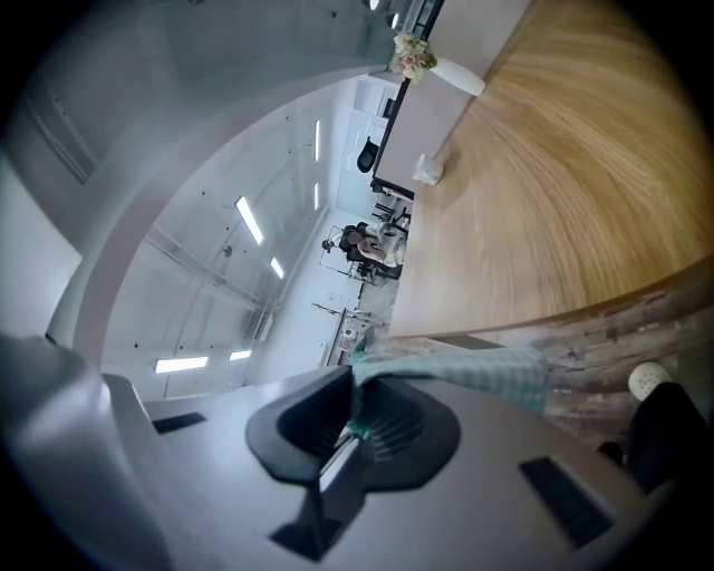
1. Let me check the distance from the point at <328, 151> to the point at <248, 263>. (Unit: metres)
4.101 m
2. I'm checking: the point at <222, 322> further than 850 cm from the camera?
no
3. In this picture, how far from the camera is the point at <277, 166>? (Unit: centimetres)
352.1 cm
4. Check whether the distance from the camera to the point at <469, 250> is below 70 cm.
yes
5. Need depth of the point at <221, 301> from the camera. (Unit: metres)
3.257 m
